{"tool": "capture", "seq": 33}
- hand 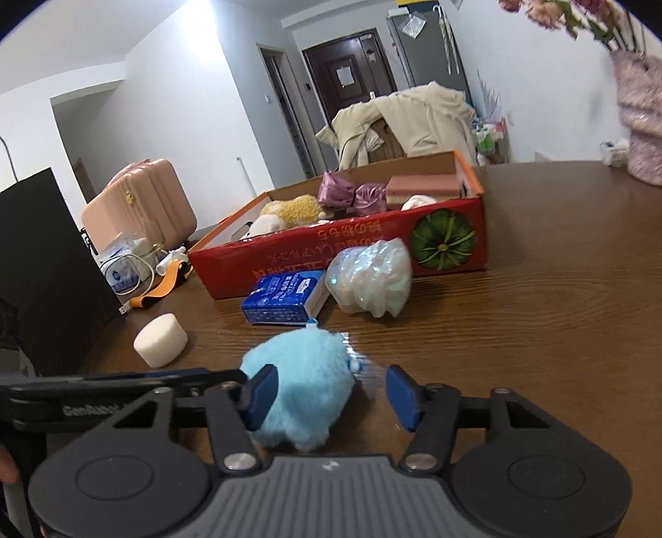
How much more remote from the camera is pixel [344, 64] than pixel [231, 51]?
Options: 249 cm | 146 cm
146 cm
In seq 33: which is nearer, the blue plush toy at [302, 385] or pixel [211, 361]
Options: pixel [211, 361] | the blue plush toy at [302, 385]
the blue plush toy at [302, 385]
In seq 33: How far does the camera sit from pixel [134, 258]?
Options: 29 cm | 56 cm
56 cm
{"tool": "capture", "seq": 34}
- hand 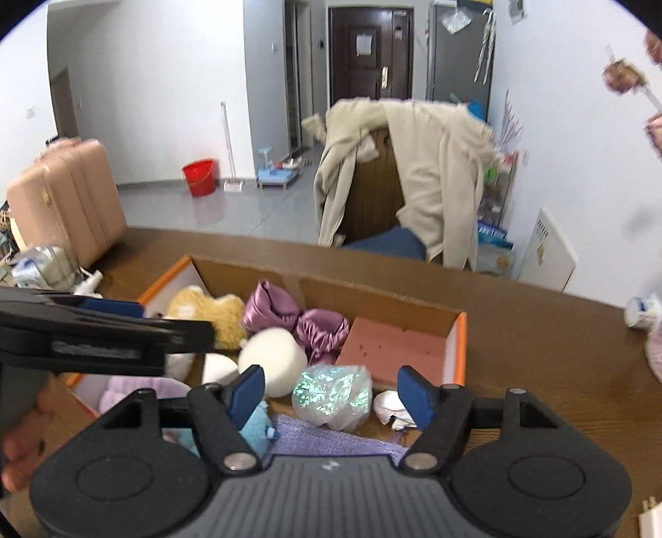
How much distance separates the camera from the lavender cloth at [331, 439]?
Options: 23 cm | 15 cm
23 cm
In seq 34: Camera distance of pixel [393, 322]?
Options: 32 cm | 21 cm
32 cm
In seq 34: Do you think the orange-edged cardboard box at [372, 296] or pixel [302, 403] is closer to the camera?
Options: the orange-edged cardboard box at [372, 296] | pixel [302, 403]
pixel [302, 403]
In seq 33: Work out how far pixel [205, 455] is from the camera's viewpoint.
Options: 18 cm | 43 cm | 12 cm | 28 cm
18 cm
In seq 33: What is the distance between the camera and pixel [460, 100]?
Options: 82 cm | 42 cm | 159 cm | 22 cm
82 cm
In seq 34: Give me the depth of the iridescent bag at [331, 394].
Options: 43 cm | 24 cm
24 cm
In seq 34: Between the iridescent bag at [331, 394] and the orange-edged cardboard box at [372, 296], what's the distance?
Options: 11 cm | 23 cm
11 cm
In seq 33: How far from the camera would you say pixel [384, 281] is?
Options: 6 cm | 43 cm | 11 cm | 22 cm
22 cm
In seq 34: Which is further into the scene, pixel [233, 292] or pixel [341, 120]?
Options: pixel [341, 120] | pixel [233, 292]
pixel [341, 120]
